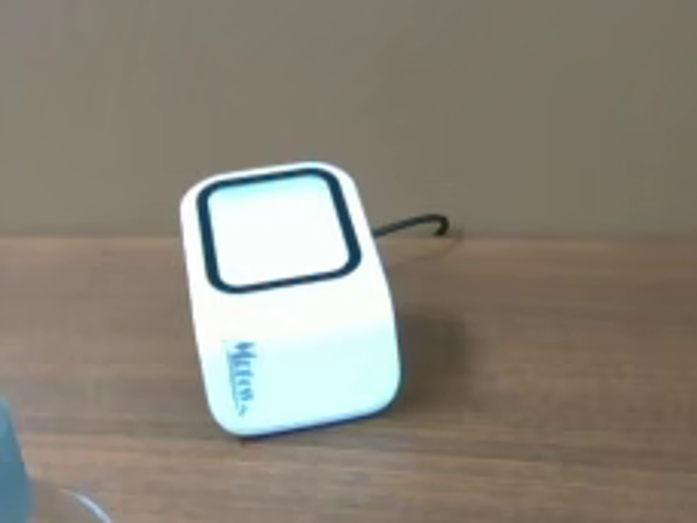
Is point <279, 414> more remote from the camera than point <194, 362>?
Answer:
No
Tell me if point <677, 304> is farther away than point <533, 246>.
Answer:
No
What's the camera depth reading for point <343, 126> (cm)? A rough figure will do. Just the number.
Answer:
63
